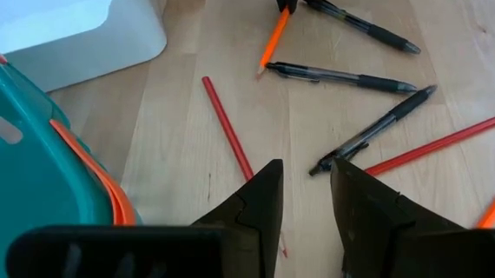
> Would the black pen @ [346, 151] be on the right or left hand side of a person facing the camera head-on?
Left
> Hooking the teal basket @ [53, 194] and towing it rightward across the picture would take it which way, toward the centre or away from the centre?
Toward the centre
